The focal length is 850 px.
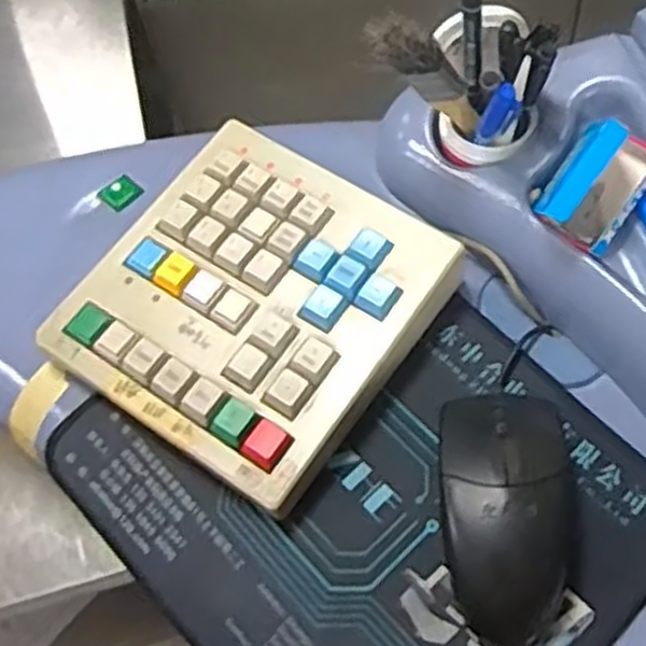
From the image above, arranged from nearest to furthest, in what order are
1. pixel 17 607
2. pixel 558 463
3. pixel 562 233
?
pixel 558 463 < pixel 562 233 < pixel 17 607

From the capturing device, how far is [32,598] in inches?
20.55

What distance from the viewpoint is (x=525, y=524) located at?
36.5cm

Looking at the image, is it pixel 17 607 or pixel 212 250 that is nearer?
pixel 212 250

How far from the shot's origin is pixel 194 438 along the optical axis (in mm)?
414

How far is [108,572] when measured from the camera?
1.739 ft

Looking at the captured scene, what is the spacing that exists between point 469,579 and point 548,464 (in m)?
0.060

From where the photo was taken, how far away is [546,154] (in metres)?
0.430

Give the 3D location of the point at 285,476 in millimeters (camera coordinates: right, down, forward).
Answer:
(-15, 68, 397)

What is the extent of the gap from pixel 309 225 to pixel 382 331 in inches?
2.77

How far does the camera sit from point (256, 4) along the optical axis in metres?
0.927

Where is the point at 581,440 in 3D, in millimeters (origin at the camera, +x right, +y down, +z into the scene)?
(127, 57, 409)

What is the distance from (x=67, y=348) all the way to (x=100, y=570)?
0.511 ft

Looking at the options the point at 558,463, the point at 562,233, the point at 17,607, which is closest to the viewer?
the point at 558,463

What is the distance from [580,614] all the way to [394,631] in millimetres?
82

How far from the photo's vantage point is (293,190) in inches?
17.90

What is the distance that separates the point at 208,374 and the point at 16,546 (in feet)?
0.650

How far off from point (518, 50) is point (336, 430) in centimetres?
19.7

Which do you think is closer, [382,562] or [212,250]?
[382,562]

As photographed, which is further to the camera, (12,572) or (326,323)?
(12,572)

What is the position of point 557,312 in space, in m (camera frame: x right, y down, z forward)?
(0.125, -0.005, 0.443)

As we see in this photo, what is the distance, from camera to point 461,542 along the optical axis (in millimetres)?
371

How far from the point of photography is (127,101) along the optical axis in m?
0.690
